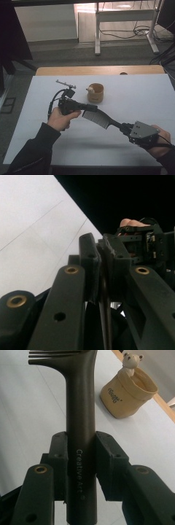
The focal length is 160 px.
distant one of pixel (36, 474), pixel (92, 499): pixel (92, 499)
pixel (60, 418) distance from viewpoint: 26.3 centimeters
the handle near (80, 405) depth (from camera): 8.6 centimeters
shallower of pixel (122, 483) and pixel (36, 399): pixel (122, 483)
